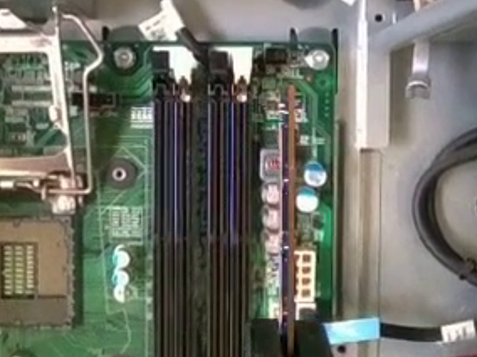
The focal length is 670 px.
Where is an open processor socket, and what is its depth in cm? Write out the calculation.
Pixel: (12, 272)
Endpoints: (20, 220), (20, 324)
Size in pixels = 324 - 220 = 104 px
Actual size: about 3.9 cm
Depth = focal length * actual size / size in pixels = 670 * 3.9 / 104 = 25.1 cm
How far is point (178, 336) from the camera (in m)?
0.246
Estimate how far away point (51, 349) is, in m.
0.251
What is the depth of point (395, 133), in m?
0.264
